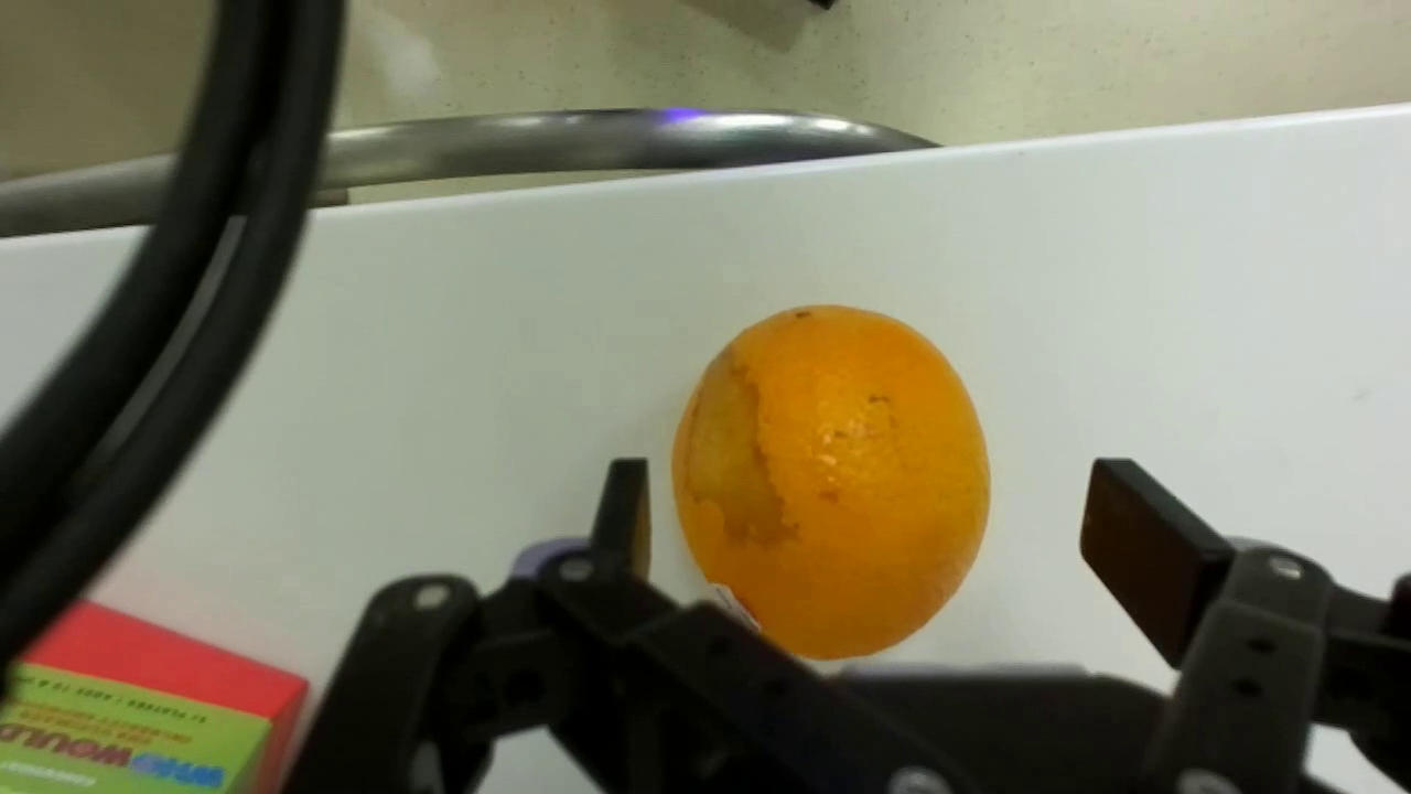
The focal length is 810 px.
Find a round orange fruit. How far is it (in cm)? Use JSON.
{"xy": [832, 480], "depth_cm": 17.9}
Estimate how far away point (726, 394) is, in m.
0.198
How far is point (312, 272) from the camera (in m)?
0.259
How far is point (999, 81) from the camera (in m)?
1.080
